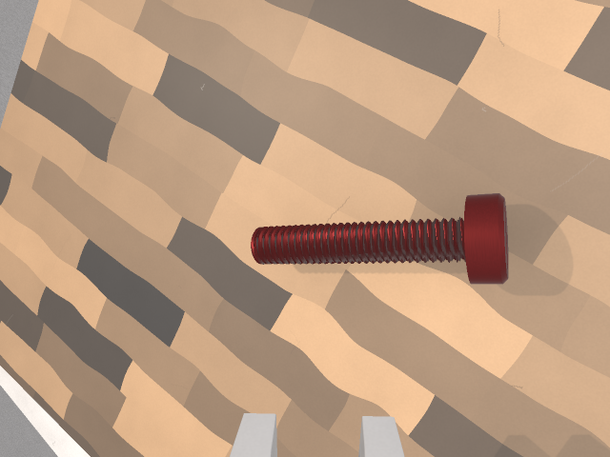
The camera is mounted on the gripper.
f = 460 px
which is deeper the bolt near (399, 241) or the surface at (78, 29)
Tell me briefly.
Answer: The surface at (78, 29) is more distant.
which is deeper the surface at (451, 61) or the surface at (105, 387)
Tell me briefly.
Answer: The surface at (105, 387) is more distant.
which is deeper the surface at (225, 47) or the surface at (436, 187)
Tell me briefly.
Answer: The surface at (225, 47) is more distant.
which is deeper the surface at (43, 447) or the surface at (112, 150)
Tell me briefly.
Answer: The surface at (43, 447) is more distant.
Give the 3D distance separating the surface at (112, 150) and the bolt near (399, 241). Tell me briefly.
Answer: I'd say 16.3 cm.
